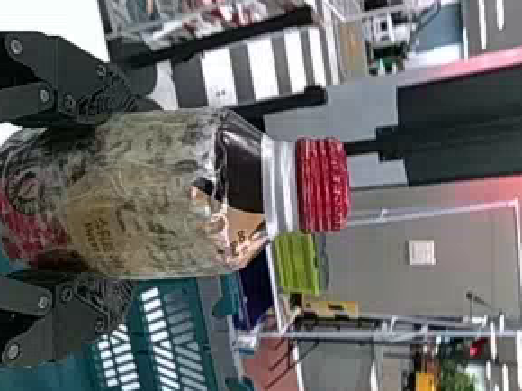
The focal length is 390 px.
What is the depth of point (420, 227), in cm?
201.0
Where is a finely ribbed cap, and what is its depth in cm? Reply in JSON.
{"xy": [323, 184], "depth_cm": 15.0}
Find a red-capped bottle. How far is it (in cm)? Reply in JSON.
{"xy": [153, 197], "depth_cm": 13.3}
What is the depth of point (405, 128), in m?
1.22
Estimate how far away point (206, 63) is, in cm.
250.9
